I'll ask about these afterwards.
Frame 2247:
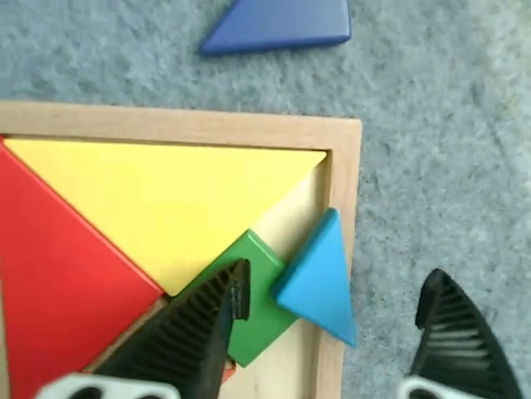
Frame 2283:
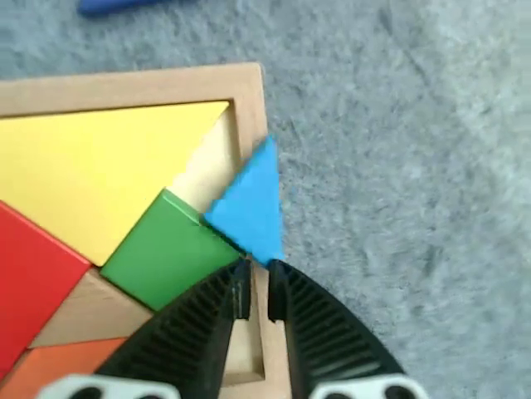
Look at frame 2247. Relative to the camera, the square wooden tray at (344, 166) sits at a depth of 12.3 centimeters.
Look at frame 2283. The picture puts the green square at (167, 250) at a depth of 12.6 centimeters.
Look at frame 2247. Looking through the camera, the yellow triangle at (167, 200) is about 11.6 centimeters away.
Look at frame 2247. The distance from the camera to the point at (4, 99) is 10.7 centimeters.
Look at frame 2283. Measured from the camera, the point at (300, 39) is 12.5 centimeters away.
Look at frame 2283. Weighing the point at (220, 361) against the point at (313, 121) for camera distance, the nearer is the point at (220, 361).
